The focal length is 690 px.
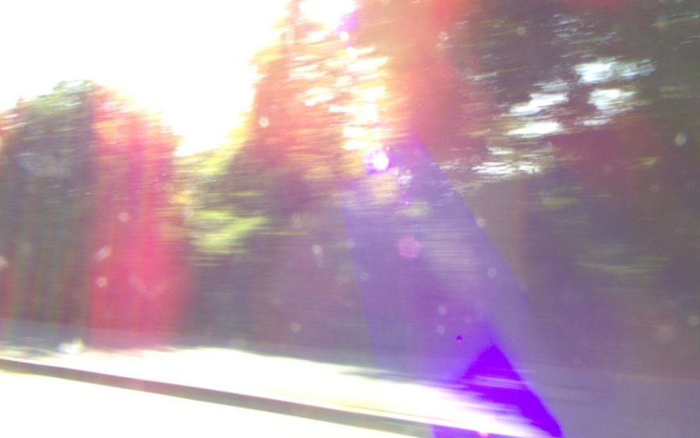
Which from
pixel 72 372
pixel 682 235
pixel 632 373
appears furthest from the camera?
pixel 72 372

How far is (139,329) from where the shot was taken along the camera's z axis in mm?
12384

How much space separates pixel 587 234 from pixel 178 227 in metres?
7.03

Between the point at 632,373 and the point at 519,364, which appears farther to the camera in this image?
the point at 519,364

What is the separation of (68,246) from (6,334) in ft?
7.48

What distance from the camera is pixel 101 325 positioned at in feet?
42.9

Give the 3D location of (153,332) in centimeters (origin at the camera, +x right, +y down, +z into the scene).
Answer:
(-318, 179, 1174)

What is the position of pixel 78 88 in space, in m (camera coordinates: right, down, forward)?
(-6.06, -2.80, 16.52)

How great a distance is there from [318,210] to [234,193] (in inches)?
105

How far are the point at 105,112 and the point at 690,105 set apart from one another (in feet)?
38.6

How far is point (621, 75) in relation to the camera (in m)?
7.73

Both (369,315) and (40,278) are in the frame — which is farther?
(40,278)

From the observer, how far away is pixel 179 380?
26.7 feet

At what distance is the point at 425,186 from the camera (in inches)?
556

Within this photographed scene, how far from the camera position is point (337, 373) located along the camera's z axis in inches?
319

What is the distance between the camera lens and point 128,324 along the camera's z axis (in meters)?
12.7

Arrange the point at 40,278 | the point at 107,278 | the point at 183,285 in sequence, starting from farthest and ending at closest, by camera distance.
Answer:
the point at 40,278 → the point at 107,278 → the point at 183,285

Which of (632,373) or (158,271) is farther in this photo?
(158,271)

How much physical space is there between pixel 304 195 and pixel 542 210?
437cm

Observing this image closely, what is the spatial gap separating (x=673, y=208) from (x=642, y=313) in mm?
1715

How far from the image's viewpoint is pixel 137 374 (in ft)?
28.0

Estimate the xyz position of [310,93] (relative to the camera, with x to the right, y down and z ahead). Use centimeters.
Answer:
(-92, -287, 1703)

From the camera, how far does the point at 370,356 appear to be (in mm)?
9103
